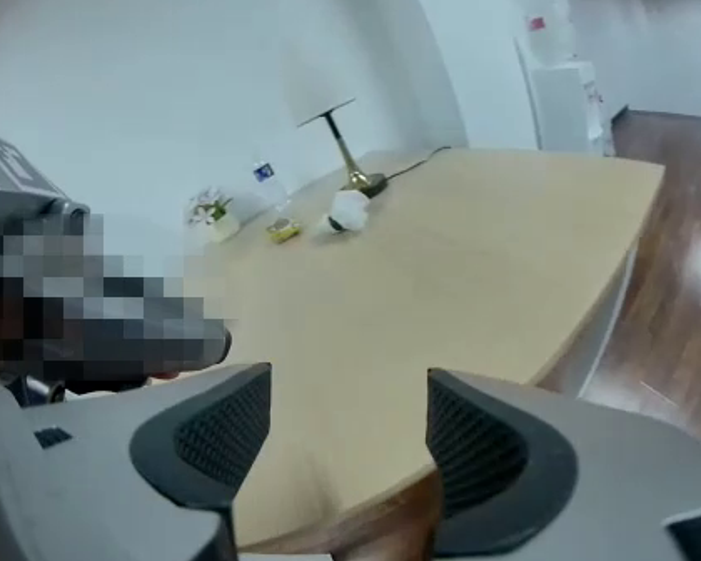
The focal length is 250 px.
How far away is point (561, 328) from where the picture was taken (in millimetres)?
163

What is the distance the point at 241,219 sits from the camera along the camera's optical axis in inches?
36.94

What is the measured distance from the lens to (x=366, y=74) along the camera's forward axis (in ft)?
2.80

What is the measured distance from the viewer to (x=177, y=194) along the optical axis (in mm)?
807

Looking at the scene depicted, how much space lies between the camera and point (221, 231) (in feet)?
2.63

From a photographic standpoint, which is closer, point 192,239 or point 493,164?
point 493,164

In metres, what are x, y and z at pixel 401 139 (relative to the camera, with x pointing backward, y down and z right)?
(-1.041, -0.650, 0.238)

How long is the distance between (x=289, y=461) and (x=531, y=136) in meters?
1.57

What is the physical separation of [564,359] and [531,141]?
55.19 inches

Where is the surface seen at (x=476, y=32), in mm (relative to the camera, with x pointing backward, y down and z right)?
(-691, -1025, 537)

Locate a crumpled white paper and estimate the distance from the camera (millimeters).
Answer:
(349,211), 421 millimeters

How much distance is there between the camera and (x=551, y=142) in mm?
1087

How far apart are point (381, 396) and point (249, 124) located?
3.240 feet

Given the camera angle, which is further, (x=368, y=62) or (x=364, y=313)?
(x=368, y=62)

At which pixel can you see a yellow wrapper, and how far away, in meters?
[282,231], 0.546 meters

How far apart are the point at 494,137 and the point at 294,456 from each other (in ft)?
4.23

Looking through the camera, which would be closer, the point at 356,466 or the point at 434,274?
the point at 356,466

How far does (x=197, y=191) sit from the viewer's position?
83.1 cm

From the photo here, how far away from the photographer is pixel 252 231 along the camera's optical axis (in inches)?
29.78
